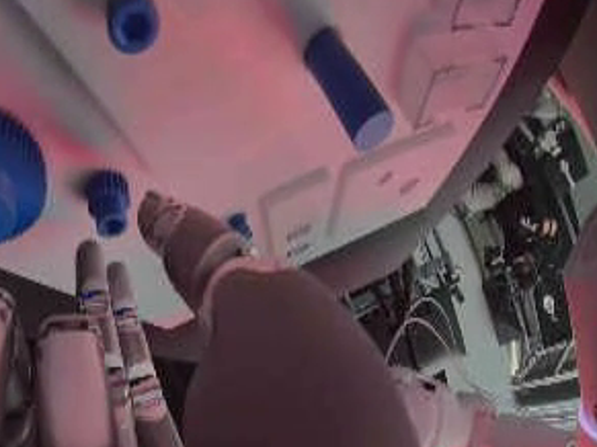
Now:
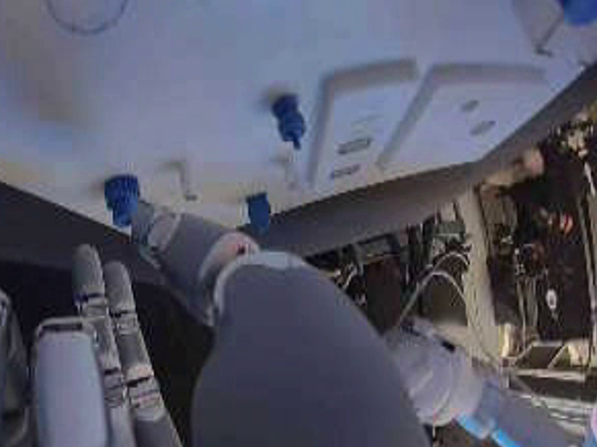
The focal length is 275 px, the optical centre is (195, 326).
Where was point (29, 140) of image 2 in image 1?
[62, 261]
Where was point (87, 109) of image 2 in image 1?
[101, 242]
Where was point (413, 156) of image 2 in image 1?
[357, 224]
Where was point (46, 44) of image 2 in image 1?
[76, 210]
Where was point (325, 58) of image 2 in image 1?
[256, 186]
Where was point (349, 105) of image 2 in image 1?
[283, 209]
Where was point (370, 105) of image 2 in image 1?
[300, 205]
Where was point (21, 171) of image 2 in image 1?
[55, 280]
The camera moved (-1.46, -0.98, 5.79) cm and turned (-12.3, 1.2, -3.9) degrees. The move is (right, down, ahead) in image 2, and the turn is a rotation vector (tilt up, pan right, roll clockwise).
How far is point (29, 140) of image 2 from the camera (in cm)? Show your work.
Same point in image 1: (62, 261)
Lens distortion: too large to triangulate
Depth by eye ≈ 10.0 cm
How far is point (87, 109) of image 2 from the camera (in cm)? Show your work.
Same point in image 1: (101, 242)
Lens distortion: too large to triangulate
Depth by eye ≈ 9.8 cm
